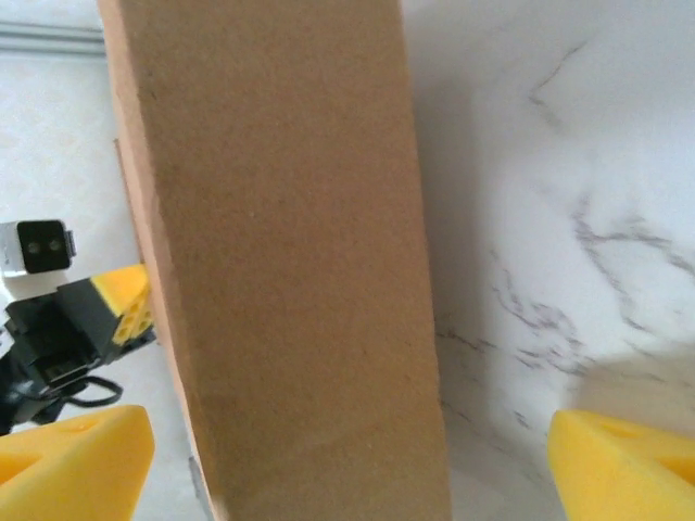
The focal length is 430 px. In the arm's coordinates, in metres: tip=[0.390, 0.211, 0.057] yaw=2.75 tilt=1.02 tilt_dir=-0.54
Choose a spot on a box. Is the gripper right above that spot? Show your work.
Box: at (266, 136)
Spot straight below the gripper: (350, 428)
Offset right in the image ~ -0.005 m
Offset up in the image ~ 0.061 m
Image right, in the arm's axes = (cos(yaw), sin(yaw)) = (cos(2.75), sin(2.75)) = (-0.924, 0.382)
Image up, in the arm's axes = (-sin(yaw), cos(yaw)) = (-0.382, -0.924)
Move = offset right * image right + offset up * image up = -0.005 * (-0.924, 0.382) + 0.061 * (-0.382, -0.924) = (-0.019, -0.058) m
Target = tip + move = (0.390, 0.211) + (-0.019, -0.058) = (0.371, 0.153) m
Length of the move = sqrt((-0.019)**2 + (-0.058)**2) = 0.061 m
Lined up (within 0.02 m)? 0.061 >= 0.02, so no
